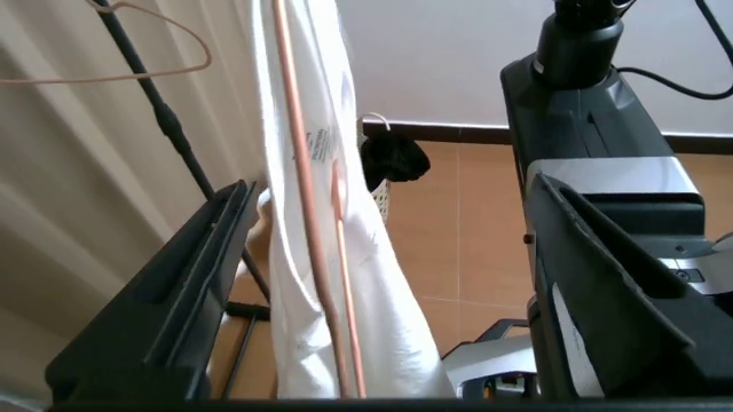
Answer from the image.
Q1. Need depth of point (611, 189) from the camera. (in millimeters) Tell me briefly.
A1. Along the camera's viewing axis, point (611, 189) is 350mm out.

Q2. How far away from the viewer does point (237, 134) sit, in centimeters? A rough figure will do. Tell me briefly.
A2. Point (237, 134) is at a depth of 130cm.

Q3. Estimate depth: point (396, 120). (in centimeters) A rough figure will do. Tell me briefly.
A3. Relative to the camera, point (396, 120) sits at a depth of 174cm.

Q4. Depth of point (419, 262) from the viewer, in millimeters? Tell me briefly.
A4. The range from the camera to point (419, 262) is 1342mm.

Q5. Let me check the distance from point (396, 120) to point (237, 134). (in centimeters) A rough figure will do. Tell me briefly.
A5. Point (396, 120) and point (237, 134) sit about 75cm from each other.

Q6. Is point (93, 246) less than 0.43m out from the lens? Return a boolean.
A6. false

